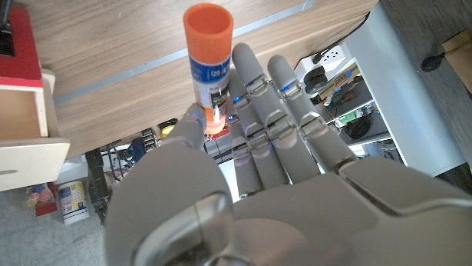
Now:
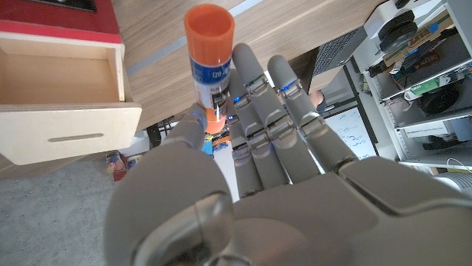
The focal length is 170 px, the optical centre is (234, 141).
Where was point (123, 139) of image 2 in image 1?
[45, 173]
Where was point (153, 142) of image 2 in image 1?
[93, 169]
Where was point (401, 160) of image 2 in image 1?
hidden
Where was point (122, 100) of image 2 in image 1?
[44, 135]
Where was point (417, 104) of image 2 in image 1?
[344, 131]
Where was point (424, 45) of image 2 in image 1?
[344, 86]
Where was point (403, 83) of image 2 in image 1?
[334, 113]
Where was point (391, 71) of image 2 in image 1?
[324, 104]
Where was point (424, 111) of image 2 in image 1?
[350, 136]
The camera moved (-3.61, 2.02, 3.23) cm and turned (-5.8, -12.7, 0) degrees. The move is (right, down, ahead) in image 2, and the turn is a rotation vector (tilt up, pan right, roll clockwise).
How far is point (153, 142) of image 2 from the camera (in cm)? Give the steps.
Same point in image 1: (93, 169)
Lens distortion: small
Without the rotation = (93, 169) rotated by (5.8, 12.7, 0) degrees = (149, 149)
Disparity in y = 149 - 142 = 7 px, too small to triangulate
Depth by eye: about 69.1 cm
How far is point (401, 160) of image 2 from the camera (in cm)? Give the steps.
Same point in image 1: hidden, so can't triangulate
Depth by eye: about 176.6 cm
